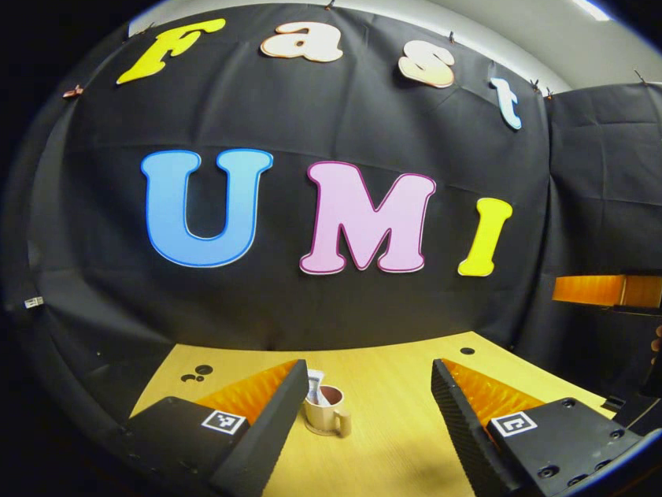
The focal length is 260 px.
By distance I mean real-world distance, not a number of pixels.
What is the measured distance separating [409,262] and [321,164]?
15.22 inches

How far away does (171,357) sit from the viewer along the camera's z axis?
57.7 cm

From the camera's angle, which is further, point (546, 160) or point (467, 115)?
point (546, 160)

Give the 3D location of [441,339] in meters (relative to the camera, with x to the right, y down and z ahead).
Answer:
(0.385, 0.373, 0.786)

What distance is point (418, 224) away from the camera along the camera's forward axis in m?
0.660

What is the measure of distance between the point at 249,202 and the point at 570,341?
1.285 metres

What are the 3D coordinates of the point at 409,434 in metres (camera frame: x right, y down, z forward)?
(0.139, 0.436, 0.364)

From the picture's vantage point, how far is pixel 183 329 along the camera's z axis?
63.0cm

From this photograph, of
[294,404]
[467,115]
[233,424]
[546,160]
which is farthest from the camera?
[546,160]

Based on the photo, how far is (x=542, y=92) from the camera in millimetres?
660

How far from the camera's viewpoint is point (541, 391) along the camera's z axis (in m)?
0.362

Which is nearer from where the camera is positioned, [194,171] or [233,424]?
[233,424]

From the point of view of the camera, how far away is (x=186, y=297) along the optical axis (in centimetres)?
60.3

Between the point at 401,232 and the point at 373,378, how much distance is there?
1.510 feet

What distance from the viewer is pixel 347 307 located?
69.3cm

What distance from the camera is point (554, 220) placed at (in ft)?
2.381

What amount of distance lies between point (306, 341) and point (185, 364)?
387mm

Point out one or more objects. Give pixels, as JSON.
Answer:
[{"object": "desk", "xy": [390, 467]}]
